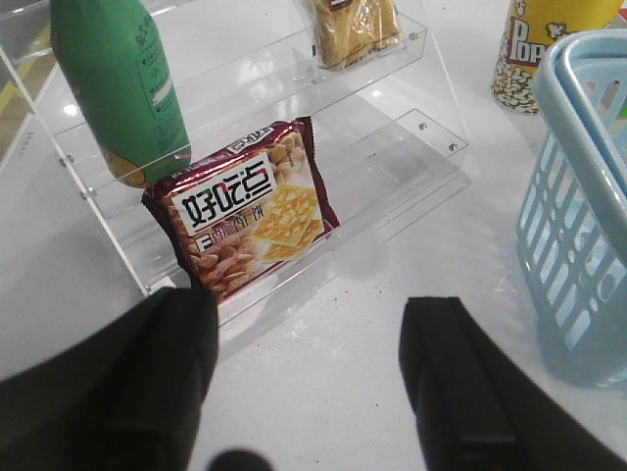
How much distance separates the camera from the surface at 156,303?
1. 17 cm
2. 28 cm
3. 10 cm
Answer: 3.
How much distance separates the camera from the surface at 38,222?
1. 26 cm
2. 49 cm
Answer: 2.
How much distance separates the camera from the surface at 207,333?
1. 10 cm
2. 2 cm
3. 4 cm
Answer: 1.
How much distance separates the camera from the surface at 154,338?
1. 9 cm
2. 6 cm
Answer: 1.
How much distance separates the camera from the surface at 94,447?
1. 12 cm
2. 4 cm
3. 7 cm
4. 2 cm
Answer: 3.
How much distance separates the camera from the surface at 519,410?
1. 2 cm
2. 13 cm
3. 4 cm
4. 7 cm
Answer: 4.
